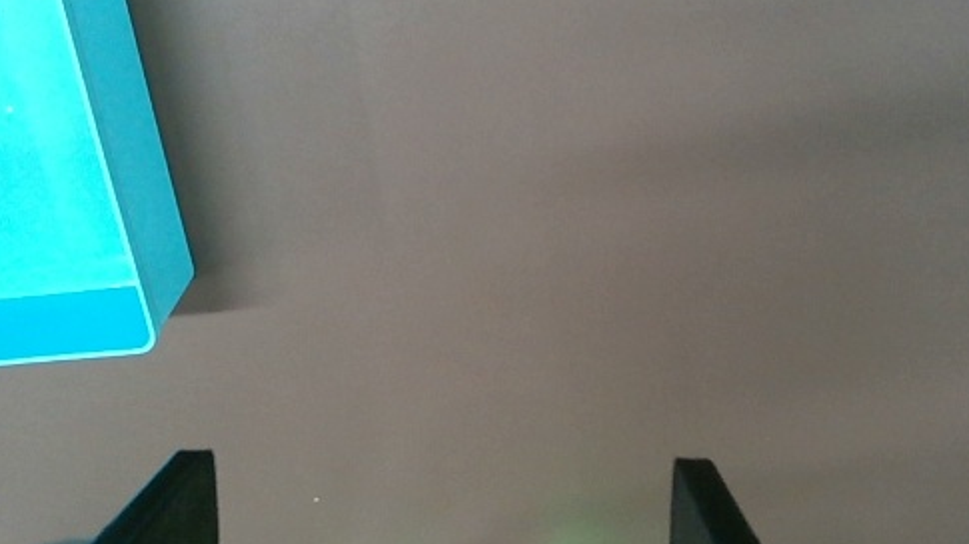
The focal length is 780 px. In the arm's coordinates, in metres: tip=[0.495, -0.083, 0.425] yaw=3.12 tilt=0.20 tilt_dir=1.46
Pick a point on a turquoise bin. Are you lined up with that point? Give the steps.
Turquoise bin: pixel (128, 141)
Where the gripper would land: (489, 130)
Gap right in the picture ≈ -0.245 m
Gap up in the picture ≈ 0.008 m
Picture right, in the arm's axes = (cos(yaw), sin(yaw)) = (cos(3.12), sin(3.12)) = (-1.000, 0.022)
Picture up, in the arm's axes = (-sin(yaw), cos(yaw)) = (-0.022, -1.000)
Move = gap right × picture right + gap up × picture up = -0.245 × (-1.000, 0.022) + 0.008 × (-0.022, -1.000) = (0.245, -0.013) m
Goal = tip + move = (0.495, -0.083) + (0.245, -0.013) = (0.740, -0.096) m
Distance to move = √(0.245² + (-0.013)²) = 0.245 m
Lined up (within 0.02 m)? 0.245 ≥ 0.02, so no
